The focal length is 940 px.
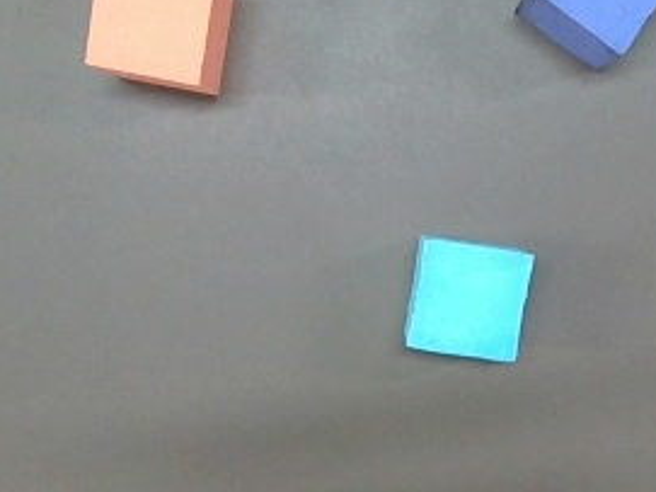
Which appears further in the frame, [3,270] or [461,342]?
[3,270]

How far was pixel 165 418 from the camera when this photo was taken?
576 mm

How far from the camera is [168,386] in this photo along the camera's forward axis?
22.64 inches

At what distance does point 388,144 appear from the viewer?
1.842ft

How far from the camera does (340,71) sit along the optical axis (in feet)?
1.839

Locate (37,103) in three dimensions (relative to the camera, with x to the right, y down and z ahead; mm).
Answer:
(-167, -81, 569)

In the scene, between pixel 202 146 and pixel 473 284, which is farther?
pixel 202 146

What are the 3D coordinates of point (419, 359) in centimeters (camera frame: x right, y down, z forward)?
(5.6, 7.0, 56.7)

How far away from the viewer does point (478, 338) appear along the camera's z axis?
505mm

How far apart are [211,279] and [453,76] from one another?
18.6 centimetres

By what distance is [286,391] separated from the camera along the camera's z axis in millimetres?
572

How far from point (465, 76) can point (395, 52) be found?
0.043 meters

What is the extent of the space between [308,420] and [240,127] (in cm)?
17.9

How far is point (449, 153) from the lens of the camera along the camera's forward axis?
22.05 inches

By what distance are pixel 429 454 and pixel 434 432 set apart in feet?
0.047

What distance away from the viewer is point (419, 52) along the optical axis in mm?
558

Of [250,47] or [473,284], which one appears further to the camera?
[250,47]

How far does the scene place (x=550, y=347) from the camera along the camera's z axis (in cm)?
56.3

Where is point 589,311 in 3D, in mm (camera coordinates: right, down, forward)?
(159, 40, 561)

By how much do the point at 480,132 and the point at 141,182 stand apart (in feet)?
0.660

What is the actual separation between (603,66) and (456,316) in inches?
6.91
